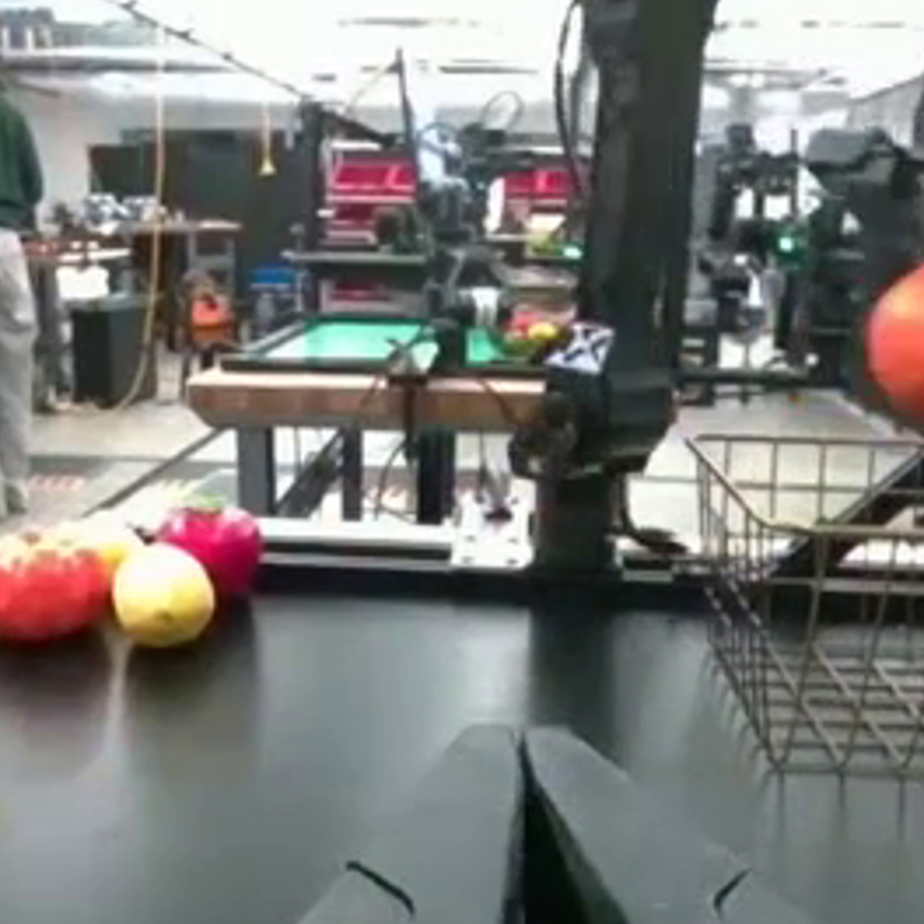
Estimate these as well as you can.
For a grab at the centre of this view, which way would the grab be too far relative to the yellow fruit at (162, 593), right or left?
right
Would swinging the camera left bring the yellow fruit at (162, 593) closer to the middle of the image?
yes
